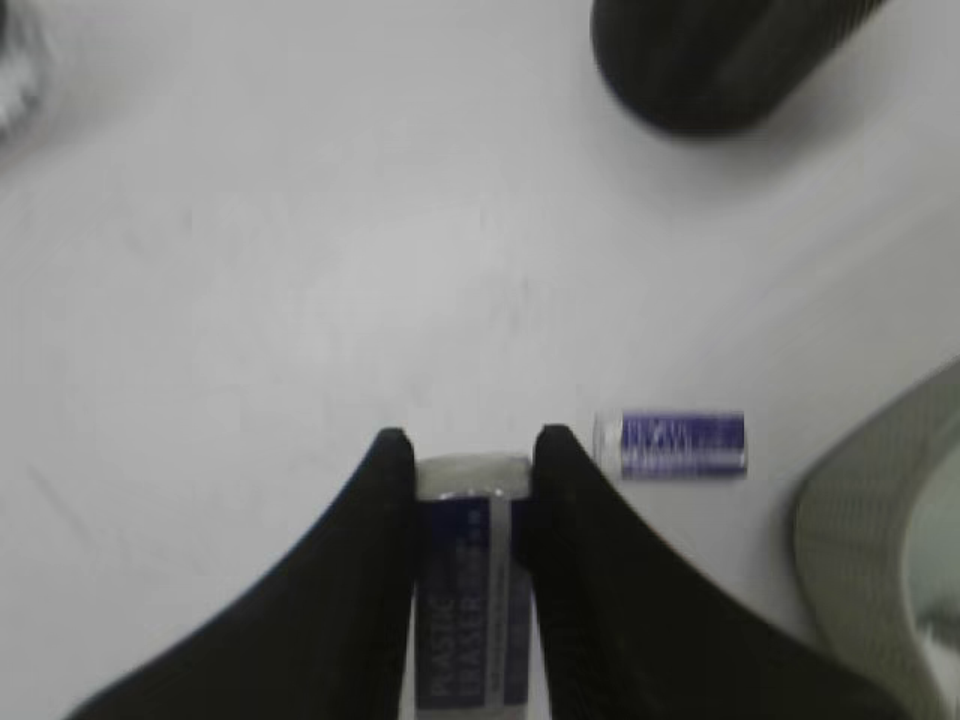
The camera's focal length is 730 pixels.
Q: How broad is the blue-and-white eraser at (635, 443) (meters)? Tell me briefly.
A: To fit around the blue-and-white eraser at (635, 443), the fingers should spread 0.021 meters.
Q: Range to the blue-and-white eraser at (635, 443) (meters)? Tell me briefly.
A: Seen from the camera, the blue-and-white eraser at (635, 443) lies at a depth of 0.241 meters.
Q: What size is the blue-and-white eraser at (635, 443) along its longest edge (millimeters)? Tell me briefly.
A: The true length of the blue-and-white eraser at (635, 443), not its pixel size, is 49 millimeters.
